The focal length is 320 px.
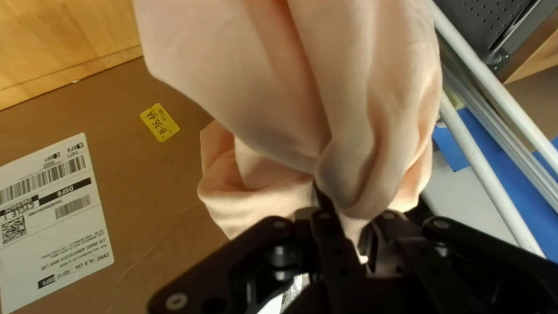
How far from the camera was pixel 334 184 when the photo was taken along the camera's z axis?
5.32 inches

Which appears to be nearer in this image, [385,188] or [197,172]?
[385,188]

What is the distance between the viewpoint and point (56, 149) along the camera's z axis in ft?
1.12

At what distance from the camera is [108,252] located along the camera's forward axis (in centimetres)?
28.5

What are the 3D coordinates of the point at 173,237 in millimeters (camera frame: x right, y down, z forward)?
(-95, 70, 285)

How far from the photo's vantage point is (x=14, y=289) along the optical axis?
0.915 feet

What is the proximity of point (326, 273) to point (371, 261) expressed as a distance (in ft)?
0.17

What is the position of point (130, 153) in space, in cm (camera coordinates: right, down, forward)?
(-15.5, -0.5, 33.1)

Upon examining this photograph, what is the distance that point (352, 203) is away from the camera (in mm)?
137

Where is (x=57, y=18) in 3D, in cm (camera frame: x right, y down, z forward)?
(-22.6, -14.4, 32.6)

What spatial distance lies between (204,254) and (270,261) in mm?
179

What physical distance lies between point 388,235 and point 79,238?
290 millimetres

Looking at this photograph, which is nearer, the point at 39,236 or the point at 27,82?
the point at 39,236

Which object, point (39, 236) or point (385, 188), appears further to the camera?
point (39, 236)

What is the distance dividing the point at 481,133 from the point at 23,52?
742mm

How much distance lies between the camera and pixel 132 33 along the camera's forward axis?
376mm

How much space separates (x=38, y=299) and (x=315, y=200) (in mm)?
271

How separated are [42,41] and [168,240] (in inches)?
10.00

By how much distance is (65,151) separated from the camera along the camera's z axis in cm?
34.0

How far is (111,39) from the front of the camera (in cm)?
37.1

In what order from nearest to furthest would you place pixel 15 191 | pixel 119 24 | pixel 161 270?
pixel 161 270 → pixel 15 191 → pixel 119 24

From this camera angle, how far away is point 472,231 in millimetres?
117

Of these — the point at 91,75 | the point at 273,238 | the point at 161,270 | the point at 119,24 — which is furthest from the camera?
the point at 91,75
